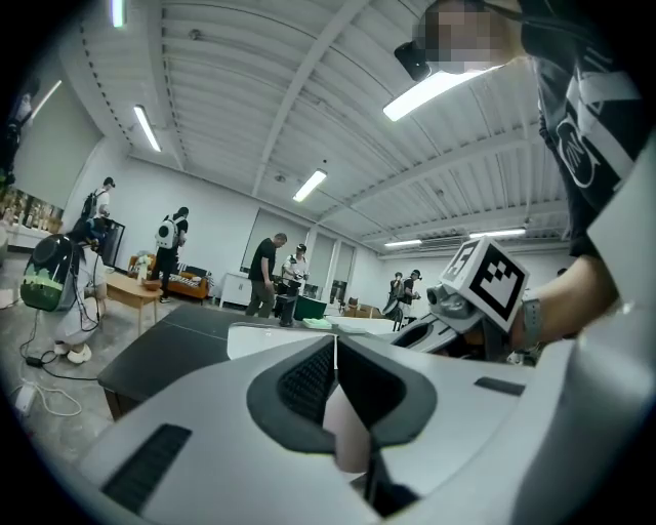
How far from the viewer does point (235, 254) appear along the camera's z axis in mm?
3391

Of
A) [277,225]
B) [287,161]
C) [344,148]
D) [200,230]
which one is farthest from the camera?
[277,225]

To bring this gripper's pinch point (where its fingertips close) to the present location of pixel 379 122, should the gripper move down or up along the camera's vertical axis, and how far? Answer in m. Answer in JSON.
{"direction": "up", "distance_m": 1.710}

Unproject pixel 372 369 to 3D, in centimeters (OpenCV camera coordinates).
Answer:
(2.2, 5.6, 7.0)

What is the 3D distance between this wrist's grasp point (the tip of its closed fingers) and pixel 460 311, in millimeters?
114

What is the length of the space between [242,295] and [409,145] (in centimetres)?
392.4

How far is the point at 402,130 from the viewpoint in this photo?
1452 millimetres

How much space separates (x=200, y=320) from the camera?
360mm

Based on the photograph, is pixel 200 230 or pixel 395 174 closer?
pixel 395 174

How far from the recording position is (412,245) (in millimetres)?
4405

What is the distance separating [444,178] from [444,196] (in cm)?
47.9

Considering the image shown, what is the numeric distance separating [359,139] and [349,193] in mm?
1321

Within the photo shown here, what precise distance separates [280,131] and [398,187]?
198.2 cm

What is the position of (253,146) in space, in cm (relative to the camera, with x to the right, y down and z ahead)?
(-127.6, -193.4, 208.9)

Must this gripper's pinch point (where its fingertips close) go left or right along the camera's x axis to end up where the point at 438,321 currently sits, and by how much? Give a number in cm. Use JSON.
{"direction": "right", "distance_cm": 11.4}

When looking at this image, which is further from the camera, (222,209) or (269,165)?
(222,209)

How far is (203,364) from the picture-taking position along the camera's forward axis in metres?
0.19

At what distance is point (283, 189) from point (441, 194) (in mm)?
3251

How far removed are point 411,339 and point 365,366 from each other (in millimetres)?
140

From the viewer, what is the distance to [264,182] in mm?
3127

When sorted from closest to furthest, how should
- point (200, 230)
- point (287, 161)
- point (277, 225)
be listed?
point (287, 161)
point (200, 230)
point (277, 225)

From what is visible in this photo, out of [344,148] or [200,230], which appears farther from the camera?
[200,230]

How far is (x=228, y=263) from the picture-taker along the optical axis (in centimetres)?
328.4

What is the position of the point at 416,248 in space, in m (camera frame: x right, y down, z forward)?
(2.661, -0.394, 4.399)

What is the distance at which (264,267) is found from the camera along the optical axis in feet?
6.62

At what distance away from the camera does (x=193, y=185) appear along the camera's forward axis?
2.74m

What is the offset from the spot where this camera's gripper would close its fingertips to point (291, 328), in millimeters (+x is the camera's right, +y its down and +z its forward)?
(-156, 207, 453)
